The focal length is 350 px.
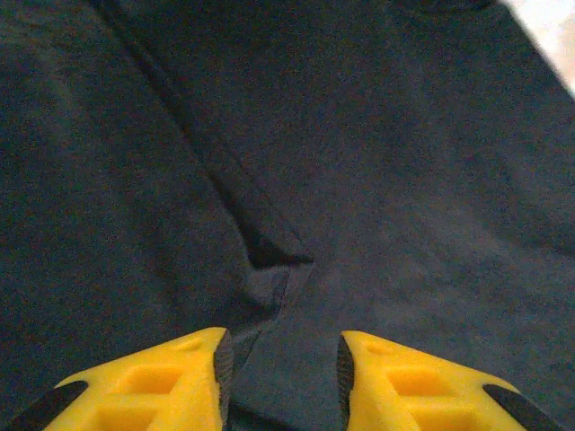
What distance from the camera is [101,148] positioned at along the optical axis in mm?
136

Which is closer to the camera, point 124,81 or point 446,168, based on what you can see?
point 124,81

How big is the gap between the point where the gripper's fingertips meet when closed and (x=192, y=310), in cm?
8.0

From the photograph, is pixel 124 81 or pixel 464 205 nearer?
pixel 124 81

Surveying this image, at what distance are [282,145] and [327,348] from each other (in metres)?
0.110

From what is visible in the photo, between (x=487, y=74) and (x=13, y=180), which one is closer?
(x=13, y=180)

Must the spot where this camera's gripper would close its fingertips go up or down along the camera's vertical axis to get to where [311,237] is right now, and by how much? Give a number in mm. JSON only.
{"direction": "up", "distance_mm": 25}

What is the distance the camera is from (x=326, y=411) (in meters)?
0.198

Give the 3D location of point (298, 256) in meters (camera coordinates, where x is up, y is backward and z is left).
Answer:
(-0.018, -0.171, -0.008)

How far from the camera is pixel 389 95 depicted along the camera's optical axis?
0.162 meters

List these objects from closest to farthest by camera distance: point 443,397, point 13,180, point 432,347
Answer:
1. point 443,397
2. point 13,180
3. point 432,347

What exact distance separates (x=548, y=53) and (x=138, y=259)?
0.746 feet

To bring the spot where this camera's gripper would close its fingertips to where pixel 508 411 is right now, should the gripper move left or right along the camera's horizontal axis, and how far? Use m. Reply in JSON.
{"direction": "right", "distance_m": 0.036}

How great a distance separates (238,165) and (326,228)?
2.07 inches

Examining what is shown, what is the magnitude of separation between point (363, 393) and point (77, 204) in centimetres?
12.5

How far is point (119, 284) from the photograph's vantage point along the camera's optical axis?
5.92 inches

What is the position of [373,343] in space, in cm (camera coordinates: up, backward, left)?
(-2.9, -8.2, -2.1)

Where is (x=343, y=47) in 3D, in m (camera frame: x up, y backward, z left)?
(0.074, -0.152, -0.027)

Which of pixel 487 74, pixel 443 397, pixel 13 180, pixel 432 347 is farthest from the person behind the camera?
pixel 432 347

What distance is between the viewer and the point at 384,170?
0.564ft

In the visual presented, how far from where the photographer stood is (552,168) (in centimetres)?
20.1

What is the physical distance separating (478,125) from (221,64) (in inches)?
5.20

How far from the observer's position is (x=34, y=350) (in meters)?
0.146

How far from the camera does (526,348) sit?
0.232m

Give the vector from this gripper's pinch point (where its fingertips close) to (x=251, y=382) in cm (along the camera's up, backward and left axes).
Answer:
(-5.0, -8.6, 1.6)

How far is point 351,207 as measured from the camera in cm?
17.3

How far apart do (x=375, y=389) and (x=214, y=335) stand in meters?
0.040
